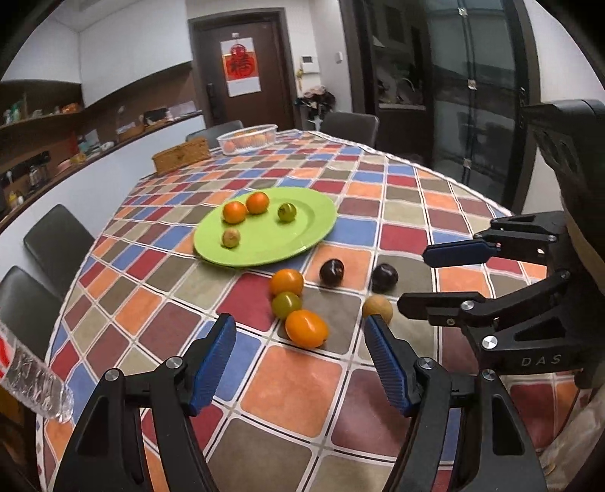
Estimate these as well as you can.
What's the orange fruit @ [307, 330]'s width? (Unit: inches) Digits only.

1.5

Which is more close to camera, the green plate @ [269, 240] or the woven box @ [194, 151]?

green plate

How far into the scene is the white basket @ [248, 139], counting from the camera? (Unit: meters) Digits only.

0.809

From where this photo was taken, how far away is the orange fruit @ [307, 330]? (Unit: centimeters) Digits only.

18.2

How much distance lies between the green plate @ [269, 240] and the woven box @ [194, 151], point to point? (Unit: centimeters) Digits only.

79.3

